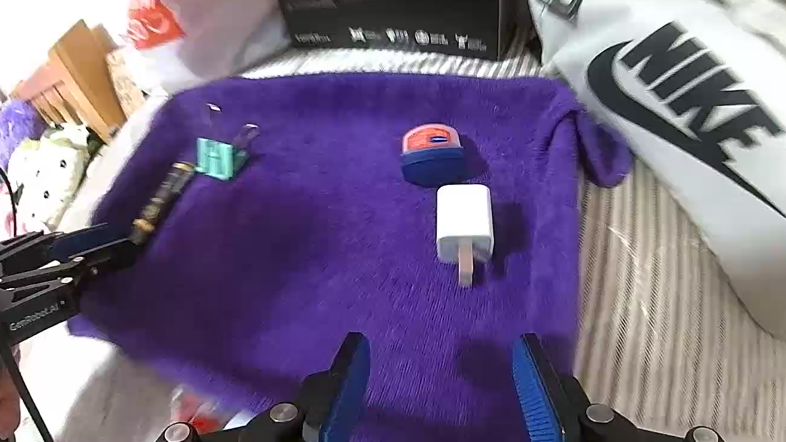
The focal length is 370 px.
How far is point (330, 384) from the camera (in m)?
0.085
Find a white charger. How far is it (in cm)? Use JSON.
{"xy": [465, 220], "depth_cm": 16.7}
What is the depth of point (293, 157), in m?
0.234
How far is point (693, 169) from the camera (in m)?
0.159
